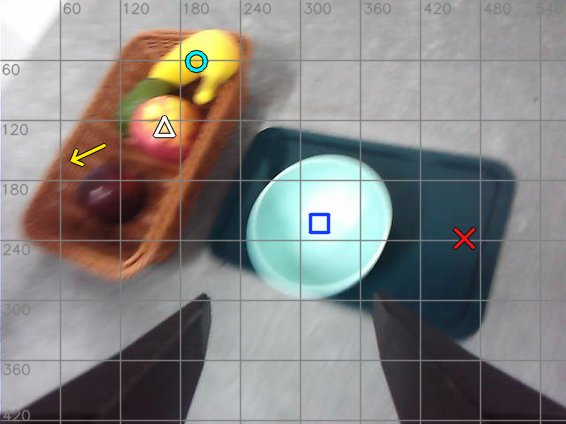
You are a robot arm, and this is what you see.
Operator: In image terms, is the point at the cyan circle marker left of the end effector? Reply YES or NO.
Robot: YES
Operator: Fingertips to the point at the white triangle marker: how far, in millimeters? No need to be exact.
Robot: 344 millimetres
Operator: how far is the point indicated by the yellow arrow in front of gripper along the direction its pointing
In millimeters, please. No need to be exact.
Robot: 364 millimetres
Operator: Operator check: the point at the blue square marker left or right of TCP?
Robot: right
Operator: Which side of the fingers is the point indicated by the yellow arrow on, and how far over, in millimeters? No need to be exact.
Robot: 260 millimetres to the left
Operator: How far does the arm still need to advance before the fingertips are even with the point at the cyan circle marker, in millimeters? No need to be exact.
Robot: 367 millimetres
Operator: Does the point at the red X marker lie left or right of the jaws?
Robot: right
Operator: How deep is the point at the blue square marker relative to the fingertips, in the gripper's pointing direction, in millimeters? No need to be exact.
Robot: 252 millimetres
